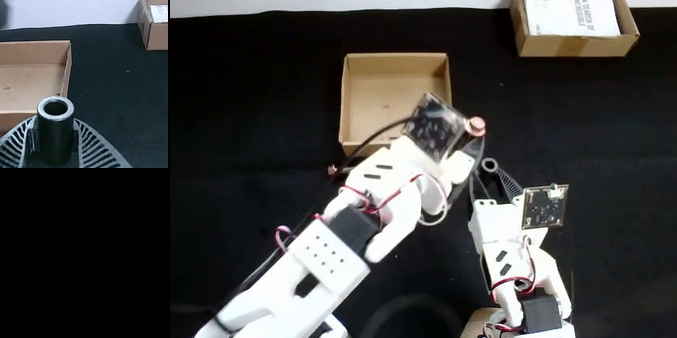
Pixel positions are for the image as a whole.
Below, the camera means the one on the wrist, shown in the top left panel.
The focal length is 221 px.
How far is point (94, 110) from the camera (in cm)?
29.3
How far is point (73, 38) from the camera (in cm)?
44.5
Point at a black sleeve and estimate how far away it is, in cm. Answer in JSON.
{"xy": [55, 129], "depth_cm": 11.2}
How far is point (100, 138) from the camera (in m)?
0.108
